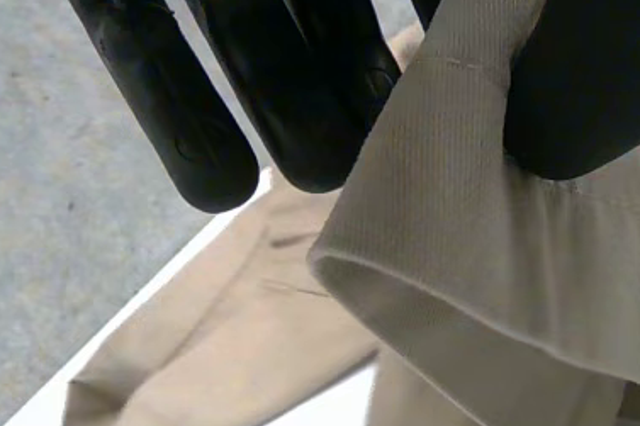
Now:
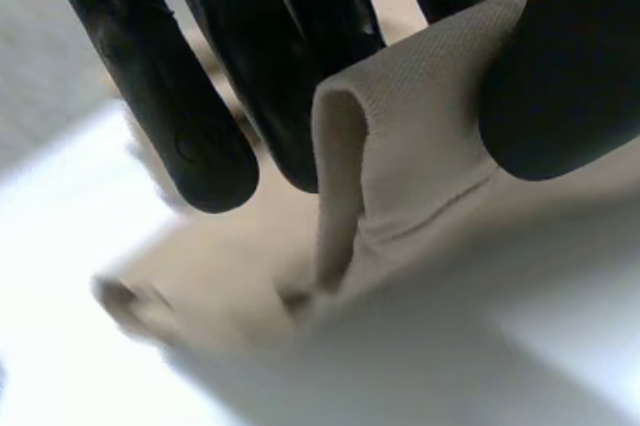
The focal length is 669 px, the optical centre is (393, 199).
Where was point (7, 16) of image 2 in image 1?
[70, 185]
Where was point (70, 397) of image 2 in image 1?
out of view
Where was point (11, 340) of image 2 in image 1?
out of view
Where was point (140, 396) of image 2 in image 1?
out of view
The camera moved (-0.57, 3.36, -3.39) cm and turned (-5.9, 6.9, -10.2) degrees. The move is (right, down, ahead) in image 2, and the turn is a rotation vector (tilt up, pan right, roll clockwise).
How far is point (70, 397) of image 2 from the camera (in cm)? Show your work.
Match in image 1: out of view, so can't triangulate
Estimated depth ≈ 27.7 cm
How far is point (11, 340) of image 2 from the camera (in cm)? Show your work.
Match in image 1: out of view, so can't triangulate
Estimated depth ≈ 34.0 cm
